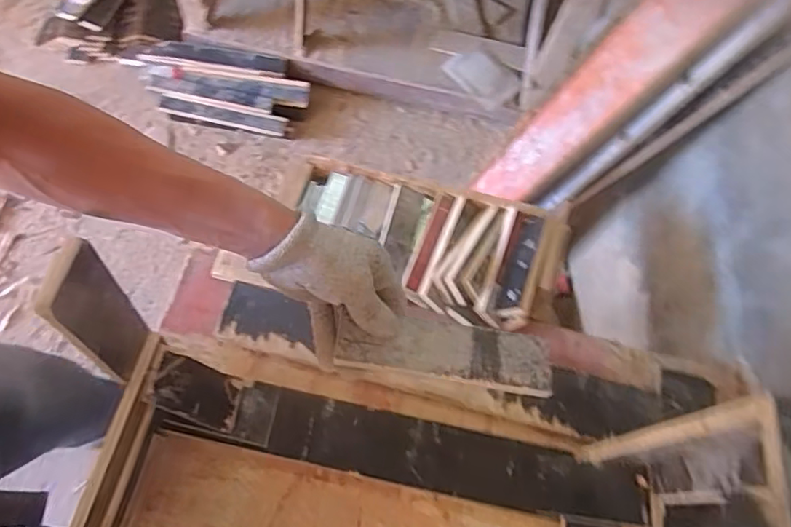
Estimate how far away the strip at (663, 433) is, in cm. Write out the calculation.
Opposite edges: (576, 455), (774, 410)
Physical size ≈ 18.5 cm
Apparent size = √((774 - 576)² + (455 - 410)²) = 203 px
Focal length ≈ 580 px
Depth = focal length × physical size / apparent size = 580 × 18.5 / 203 = 52.9 cm
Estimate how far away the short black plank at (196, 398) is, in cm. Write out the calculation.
Opposite edges: (153, 380), (238, 407)
Physical size ≈ 10.3 cm
Apparent size = √((238 - 153)² + (407 - 380)²) = 89 px
Depth = focal length × physical size / apparent size = 580 × 10.3 / 89 = 67.1 cm
